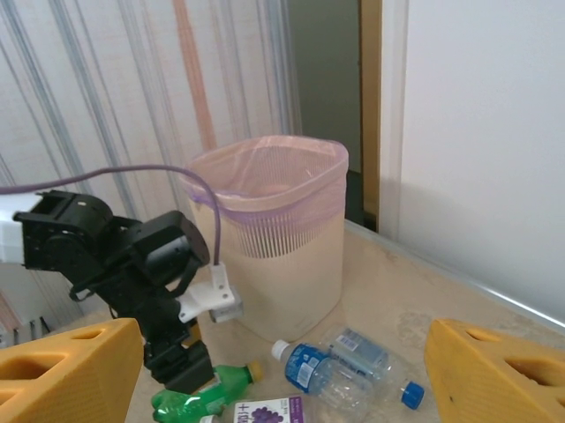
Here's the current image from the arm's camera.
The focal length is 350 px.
One person says the blue cap at pixel (412, 396) is left of the white cap at pixel (279, 347) in the camera view; another says right. Which word did the correct person use: left or right? Right.
If you cut the photo vertically between the white cap at pixel (279, 347) and the blue cap at pixel (412, 396), would the blue cap at pixel (412, 396) be on the right-hand piece? Yes.
